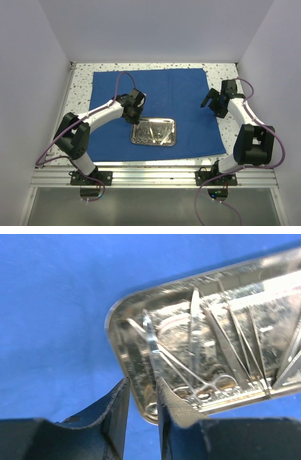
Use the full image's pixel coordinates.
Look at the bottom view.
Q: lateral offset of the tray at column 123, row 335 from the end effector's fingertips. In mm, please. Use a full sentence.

Laterally, the tray at column 123, row 335 lies away from the gripper tips by 21 mm to the left.

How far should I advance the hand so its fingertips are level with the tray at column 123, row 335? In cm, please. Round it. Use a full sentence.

The forward distance from the fingertips along the tool axis to the tray at column 123, row 335 is 5 cm.

